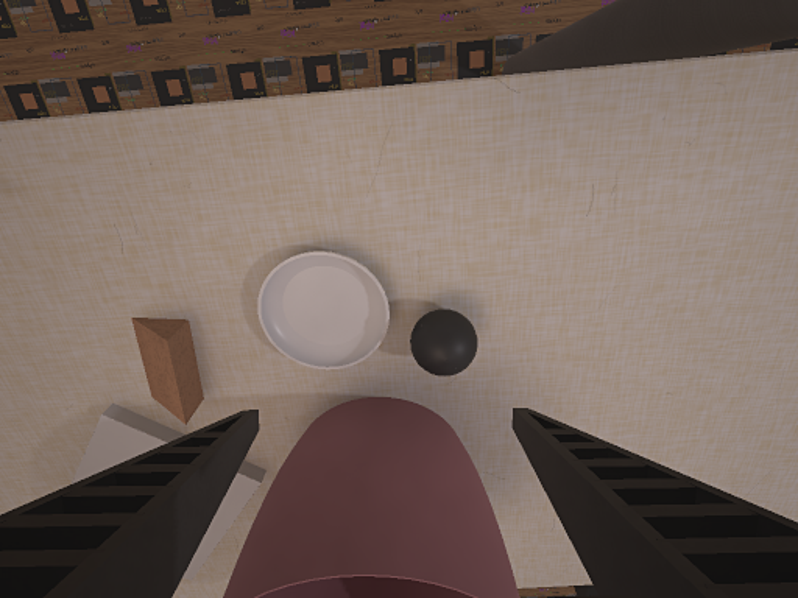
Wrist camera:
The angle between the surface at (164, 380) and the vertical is 54°.
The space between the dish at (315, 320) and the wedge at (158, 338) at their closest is 71 millimetres.
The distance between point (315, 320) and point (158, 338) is 131 millimetres.
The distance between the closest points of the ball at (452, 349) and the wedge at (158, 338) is 200 millimetres.
